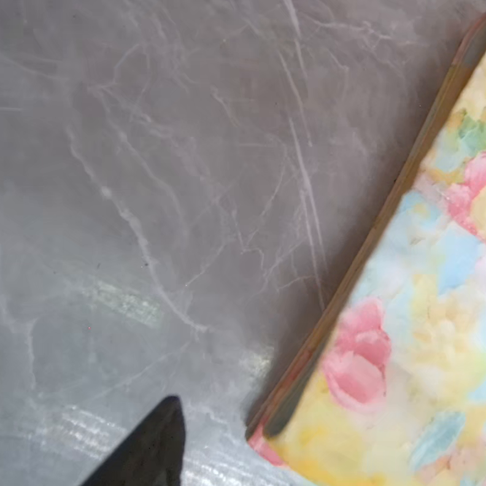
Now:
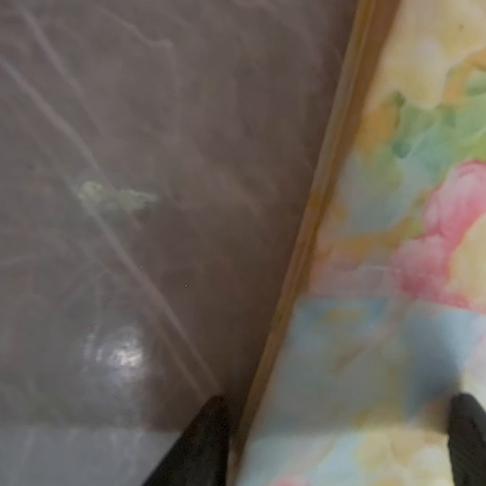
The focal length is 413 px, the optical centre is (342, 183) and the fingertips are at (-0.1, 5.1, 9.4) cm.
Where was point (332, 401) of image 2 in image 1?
[406, 259]
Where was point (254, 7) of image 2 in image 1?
[385, 63]
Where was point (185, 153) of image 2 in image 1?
[340, 116]
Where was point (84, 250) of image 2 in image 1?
[284, 149]
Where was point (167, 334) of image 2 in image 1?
[307, 207]
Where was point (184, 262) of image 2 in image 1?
[325, 170]
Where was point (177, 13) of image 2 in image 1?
[353, 57]
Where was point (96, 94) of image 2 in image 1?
[312, 80]
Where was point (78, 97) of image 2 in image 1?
[304, 79]
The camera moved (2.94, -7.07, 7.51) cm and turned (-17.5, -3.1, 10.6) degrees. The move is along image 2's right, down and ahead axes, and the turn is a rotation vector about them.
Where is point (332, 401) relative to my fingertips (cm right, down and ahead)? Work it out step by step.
Match in image 1: (406, 259)
Lens distortion: small
Corrected for the turn = (406, 259) rotated by (17.5, 3.1, -10.6) degrees = (430, 117)
Disparity in y = 117 - 401 = -284 px
Pixels from centre = 117 - 183 = -66 px
Depth = (focal length * move down - pixels from centre * move ahead) / disparity = (413 * (-7.07) - (-66) * 7.51) / (-284) = (-2919.91 - (-495.66)) / (-284) = -2424.25 / (-284) = 8.5 cm
Right of the camera ≈ -0.2 cm
Down from the camera ≈ 4.2 cm
Offset = (right, down, depth) - fingertips = (-0.2, 4.2, 8.5) - (-0.1, 5.1, 9.4) = (-0.1, -0.9, -0.9) cm
Would closing now pinch that exact spot? maybe
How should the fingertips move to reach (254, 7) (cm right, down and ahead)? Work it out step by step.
Match in image 1: (385, 63)
Lens distortion: small
Corrected for the turn = (385, 63) rotated by (17.5, 3.1, -10.6) degrees = (377, -103)
Disparity in x = 377 - 254 = 123 px
Pixels from centre = 377 - 342 = 35 px
Depth = (focal length * move right - pixels from centre * move ahead) / disparity = (413 * 2.94 - 35 * 7.51) / 123 = (1214.22 - 262.85) / 123 = 951.37 / 123 = 7.7 cm
Right of the camera ≈ -1.6 cm
Down from the camera ≈ -3.1 cm
Offset = (right, down, depth) - fingertips = (-1.6, -3.1, 7.7) - (-0.1, 5.1, 9.4) = (-1.5, -8.2, -1.7) cm
Would closing now pinch that exact spot? no
